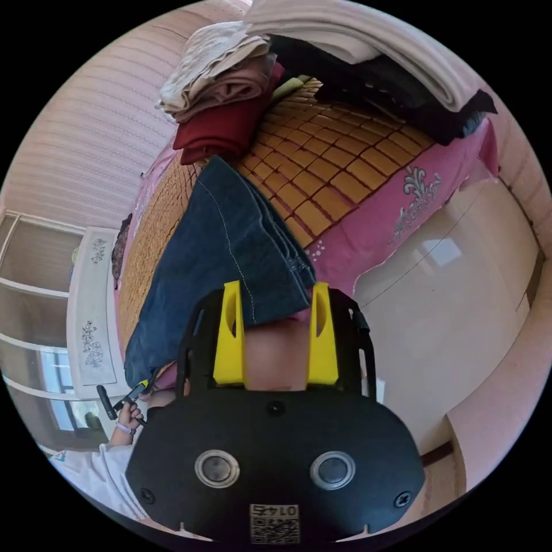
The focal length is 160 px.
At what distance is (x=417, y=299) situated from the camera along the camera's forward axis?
468mm

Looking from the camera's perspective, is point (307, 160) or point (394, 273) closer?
point (307, 160)

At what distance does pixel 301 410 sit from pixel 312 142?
263 millimetres

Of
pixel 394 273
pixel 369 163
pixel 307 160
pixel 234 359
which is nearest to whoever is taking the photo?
pixel 234 359

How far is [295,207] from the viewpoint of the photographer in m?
0.172

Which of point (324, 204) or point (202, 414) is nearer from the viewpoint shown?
point (202, 414)

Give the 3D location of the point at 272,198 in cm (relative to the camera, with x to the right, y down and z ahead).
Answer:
(-0.6, -10.7, 19.2)

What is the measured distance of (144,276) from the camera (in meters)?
0.501

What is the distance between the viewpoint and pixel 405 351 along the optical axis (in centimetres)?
46.1

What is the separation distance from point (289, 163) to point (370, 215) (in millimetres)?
127

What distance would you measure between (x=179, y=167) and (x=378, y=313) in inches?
38.21

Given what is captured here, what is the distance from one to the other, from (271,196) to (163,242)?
0.391 metres

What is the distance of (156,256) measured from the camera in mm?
420

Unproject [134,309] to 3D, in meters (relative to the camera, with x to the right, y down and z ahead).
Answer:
(-0.656, 0.128, 0.568)

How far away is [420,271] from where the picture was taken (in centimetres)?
47.6

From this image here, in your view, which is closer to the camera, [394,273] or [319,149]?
[319,149]

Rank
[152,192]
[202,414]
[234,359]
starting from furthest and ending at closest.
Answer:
[152,192] → [234,359] → [202,414]

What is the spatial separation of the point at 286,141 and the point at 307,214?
0.473ft

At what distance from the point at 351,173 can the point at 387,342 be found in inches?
23.99

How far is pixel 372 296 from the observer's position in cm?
56.3

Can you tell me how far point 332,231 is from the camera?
15.5 cm

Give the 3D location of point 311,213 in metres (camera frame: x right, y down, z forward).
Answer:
(0.037, -0.073, 0.161)

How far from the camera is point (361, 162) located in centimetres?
13.3
